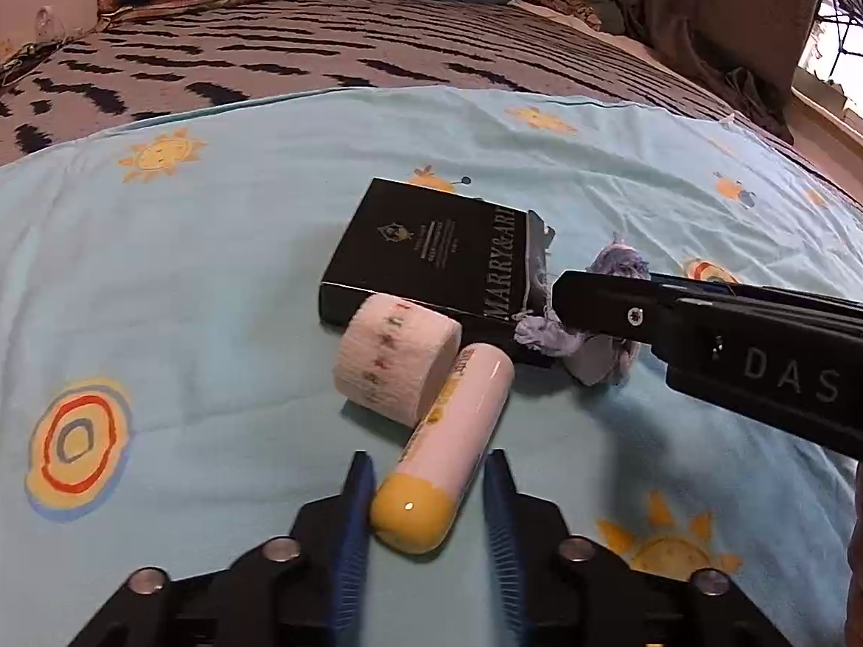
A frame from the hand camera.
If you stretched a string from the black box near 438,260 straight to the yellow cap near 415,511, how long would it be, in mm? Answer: 91 millimetres
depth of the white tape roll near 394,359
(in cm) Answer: That's 11.9 centimetres.
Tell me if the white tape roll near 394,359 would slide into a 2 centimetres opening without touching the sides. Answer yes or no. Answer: No
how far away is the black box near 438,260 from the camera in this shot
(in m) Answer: It's roughly 0.160 metres from the lens.
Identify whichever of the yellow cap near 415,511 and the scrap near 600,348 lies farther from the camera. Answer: That's the scrap.
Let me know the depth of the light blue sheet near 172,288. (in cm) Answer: It's 16.0 centimetres away.
